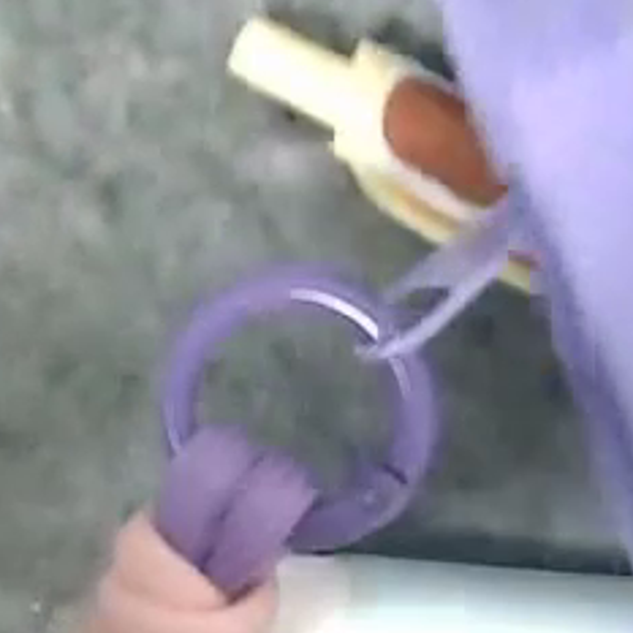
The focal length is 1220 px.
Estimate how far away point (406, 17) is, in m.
0.120
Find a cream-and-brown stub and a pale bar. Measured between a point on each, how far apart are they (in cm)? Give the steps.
Cream-and-brown stub: at (381, 110), depth ≈ 11.8 cm
Pale bar: at (476, 612), depth ≈ 14.4 cm
Offset across the image ≈ 5.3 cm
Depth offset = 14.4 - 11.8 = 2.6 cm
Straight-line distance = √(offset across the image² + depth offset²) = √(5.3² + 2.6²) = 5.9 cm
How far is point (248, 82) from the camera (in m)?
0.123
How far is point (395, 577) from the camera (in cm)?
14.4
